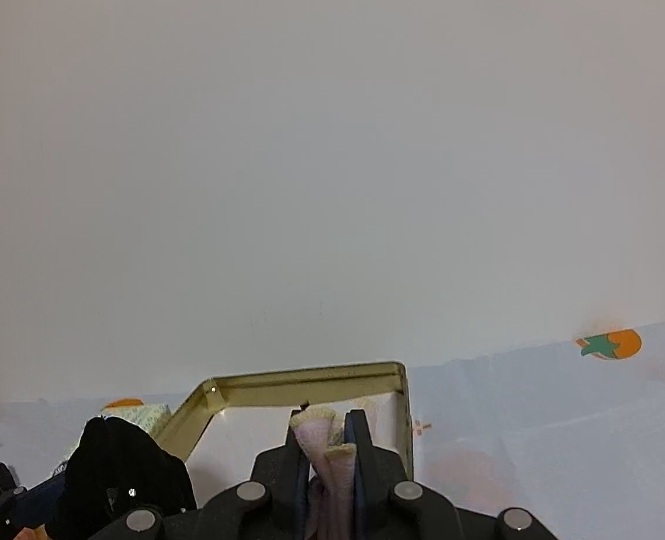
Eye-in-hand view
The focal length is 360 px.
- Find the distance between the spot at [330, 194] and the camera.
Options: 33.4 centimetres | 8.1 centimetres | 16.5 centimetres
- 33.4 centimetres
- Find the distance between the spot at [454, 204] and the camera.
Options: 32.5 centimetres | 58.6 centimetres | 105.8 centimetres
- 32.5 centimetres
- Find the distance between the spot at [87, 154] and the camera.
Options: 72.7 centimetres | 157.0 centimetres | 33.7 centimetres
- 33.7 centimetres
